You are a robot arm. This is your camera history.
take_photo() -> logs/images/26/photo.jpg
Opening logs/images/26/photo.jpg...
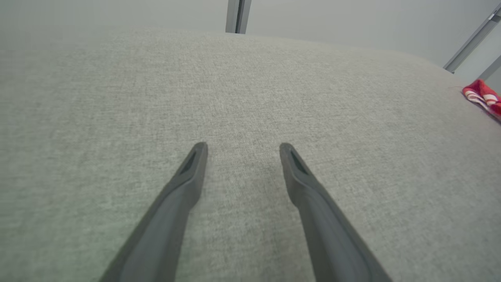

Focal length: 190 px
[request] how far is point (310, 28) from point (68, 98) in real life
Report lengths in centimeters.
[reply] 67.7 cm
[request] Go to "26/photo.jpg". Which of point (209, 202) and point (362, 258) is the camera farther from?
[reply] point (209, 202)
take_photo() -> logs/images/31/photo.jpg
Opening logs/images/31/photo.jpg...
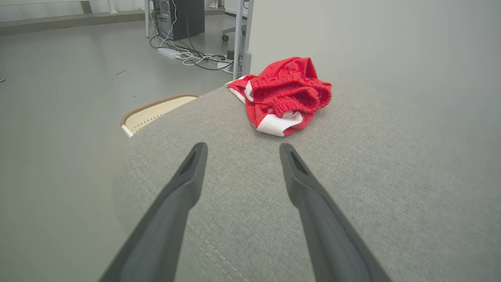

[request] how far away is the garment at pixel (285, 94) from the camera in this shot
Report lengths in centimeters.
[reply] 26.1 cm
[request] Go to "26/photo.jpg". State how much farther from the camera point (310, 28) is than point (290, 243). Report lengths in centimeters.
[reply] 53.3 cm
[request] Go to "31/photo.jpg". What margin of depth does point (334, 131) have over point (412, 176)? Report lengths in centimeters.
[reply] 5.3 cm
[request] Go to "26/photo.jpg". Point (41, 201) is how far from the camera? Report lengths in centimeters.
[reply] 7.9 cm
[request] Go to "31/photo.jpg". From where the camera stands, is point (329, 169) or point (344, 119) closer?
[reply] point (329, 169)
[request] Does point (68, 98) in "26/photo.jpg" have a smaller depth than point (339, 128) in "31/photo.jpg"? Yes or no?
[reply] yes
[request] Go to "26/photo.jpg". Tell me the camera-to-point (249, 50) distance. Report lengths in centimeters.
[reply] 22.2 cm
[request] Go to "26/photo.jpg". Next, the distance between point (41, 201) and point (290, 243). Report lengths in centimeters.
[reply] 11.4 cm
